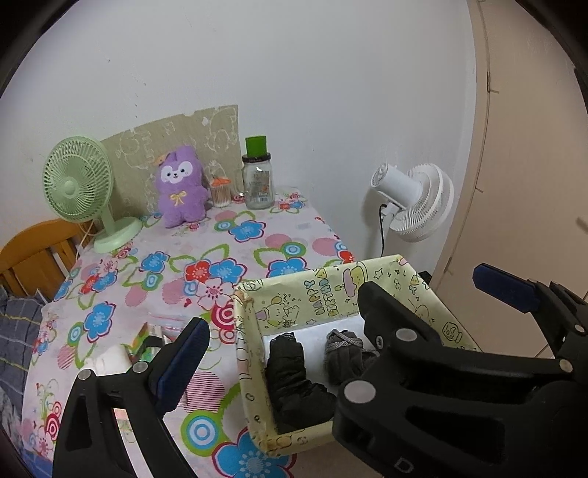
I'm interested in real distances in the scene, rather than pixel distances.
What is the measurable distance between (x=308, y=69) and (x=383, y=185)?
0.43m

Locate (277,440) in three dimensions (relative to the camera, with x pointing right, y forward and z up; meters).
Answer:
(-0.012, 0.104, -0.111)

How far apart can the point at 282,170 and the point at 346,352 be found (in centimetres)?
59.6

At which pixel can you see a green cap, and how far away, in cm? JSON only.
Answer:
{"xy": [257, 146], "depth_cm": 48.8}

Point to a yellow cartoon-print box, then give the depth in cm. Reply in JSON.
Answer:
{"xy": [323, 294], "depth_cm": 24.6}

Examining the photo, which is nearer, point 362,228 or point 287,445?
point 287,445

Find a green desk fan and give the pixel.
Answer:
(79, 184)

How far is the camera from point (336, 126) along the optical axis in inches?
24.79

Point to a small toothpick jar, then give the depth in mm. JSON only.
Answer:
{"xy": [219, 191], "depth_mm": 573}

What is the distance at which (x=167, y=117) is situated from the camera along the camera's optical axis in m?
0.47

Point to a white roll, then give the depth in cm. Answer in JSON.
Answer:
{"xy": [121, 353], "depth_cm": 21.7}

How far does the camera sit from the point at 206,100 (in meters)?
0.48

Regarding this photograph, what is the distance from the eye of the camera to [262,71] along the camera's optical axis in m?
0.47

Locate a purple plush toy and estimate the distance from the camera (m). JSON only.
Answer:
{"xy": [180, 186], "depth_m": 0.494}

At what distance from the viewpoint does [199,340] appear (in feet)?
0.32

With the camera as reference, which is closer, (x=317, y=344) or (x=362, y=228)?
(x=317, y=344)

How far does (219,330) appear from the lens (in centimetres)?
28.5

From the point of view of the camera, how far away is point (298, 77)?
504 mm

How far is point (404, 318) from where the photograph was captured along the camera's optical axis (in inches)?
2.77

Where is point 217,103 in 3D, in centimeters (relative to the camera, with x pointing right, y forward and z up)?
(-21.8, 49.5, 42.7)

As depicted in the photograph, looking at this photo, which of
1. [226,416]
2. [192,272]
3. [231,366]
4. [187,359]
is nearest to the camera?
[187,359]

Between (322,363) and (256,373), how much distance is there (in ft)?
0.34

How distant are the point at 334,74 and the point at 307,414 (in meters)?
0.79
